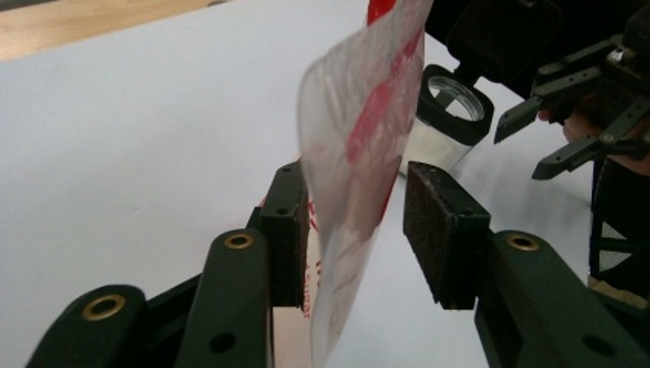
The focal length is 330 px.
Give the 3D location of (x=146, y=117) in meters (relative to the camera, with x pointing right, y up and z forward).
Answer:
(-0.143, 0.054, 0.265)

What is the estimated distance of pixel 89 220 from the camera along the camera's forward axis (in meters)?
0.207

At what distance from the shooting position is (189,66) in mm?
316

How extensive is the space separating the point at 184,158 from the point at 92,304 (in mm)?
214

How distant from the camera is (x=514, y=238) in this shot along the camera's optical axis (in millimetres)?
73

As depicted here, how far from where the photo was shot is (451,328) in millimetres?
253

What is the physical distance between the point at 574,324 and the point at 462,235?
2.8 centimetres

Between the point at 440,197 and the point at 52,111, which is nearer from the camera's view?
the point at 440,197

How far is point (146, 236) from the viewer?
0.213 meters

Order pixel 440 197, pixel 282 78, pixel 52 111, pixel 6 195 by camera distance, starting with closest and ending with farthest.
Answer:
pixel 440 197
pixel 6 195
pixel 52 111
pixel 282 78

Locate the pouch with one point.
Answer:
[361,138]

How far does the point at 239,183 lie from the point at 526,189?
331mm

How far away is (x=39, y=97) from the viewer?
0.243 m

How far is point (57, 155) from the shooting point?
0.732 feet

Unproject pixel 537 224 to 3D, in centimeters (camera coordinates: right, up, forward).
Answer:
(23.2, -4.4, 36.1)

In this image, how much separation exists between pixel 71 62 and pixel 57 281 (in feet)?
0.615

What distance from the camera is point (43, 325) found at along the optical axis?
0.560 feet

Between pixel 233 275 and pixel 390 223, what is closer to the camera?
pixel 233 275
